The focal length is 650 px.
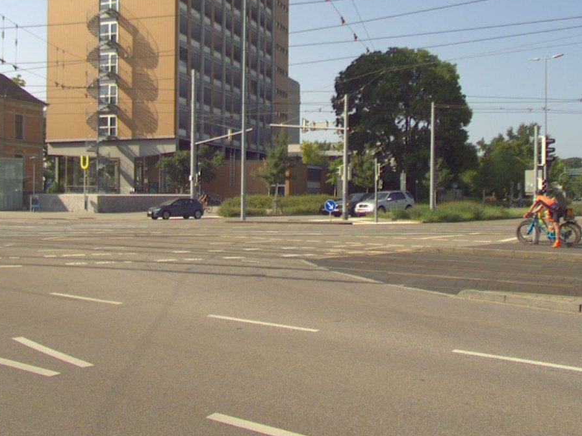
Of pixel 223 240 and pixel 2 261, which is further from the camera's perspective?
pixel 223 240

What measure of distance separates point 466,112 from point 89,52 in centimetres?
4566

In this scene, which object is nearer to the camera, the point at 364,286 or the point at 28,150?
the point at 364,286

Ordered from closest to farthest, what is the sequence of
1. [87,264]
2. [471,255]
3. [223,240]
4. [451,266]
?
1. [87,264]
2. [451,266]
3. [471,255]
4. [223,240]

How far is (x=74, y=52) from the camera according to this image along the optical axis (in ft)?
244

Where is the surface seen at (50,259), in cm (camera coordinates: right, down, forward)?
(-560, 98, 1464)

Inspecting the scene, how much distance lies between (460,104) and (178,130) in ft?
111

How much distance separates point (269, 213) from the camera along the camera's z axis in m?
53.1

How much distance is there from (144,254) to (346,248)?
6.13 metres

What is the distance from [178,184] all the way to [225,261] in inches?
2182

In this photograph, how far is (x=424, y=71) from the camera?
261 ft

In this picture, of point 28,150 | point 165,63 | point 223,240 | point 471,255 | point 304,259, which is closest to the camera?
point 304,259

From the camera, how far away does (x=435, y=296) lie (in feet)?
34.4

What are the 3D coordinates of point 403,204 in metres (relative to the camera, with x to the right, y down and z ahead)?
(7.48, -0.97, 45.51)

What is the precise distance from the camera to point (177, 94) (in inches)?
2832

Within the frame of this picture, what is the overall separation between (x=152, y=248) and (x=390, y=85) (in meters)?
66.1

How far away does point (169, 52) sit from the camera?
7106 cm

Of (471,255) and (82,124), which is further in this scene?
(82,124)

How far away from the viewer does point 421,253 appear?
18.5m

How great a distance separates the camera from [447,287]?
11.4 meters

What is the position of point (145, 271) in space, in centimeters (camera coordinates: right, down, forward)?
(-298, 108, 1303)

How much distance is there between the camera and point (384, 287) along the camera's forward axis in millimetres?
11355

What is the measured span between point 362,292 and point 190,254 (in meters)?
7.22
